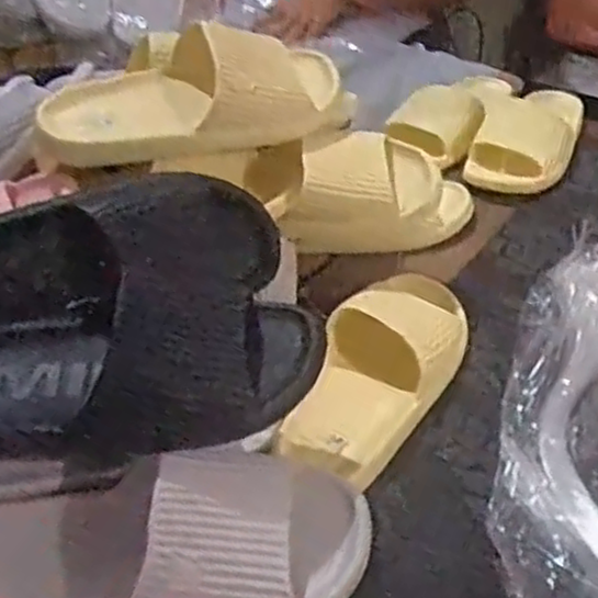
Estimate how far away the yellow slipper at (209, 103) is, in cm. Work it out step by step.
Edge pixels: (34, 119), (340, 80)
Physical size parallel to the image plane ~ 25.6 cm
Apparent size = sqrt((340 - 34)**2 + (119 - 80)**2) = 308 px
Focal length ~ 830 px
Depth = focal length * physical size / apparent size = 830 * 25.6 / 308 = 69.0 cm
